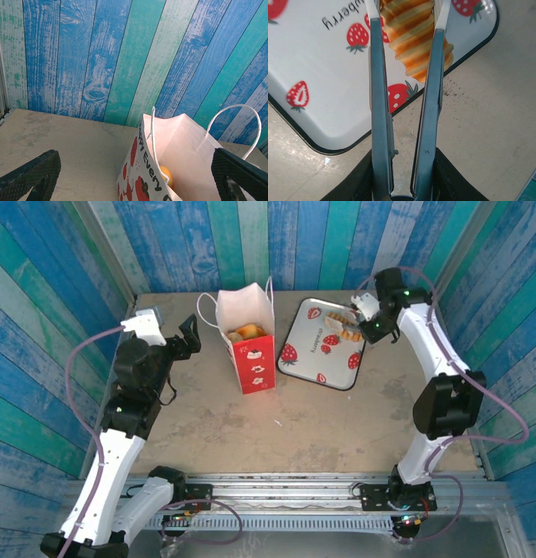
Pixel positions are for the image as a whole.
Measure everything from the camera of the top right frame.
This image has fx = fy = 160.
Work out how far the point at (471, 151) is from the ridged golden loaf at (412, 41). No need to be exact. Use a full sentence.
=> As the crow flies, the point at (471, 151) to the ridged golden loaf at (412, 41) is 0.23 metres.
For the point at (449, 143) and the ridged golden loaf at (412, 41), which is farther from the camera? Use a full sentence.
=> Ranking the point at (449, 143) and the ridged golden loaf at (412, 41) by depth, the farther comes out as the point at (449, 143).
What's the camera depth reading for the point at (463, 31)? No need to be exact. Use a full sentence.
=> The camera sees the point at (463, 31) at a depth of 0.26 metres.
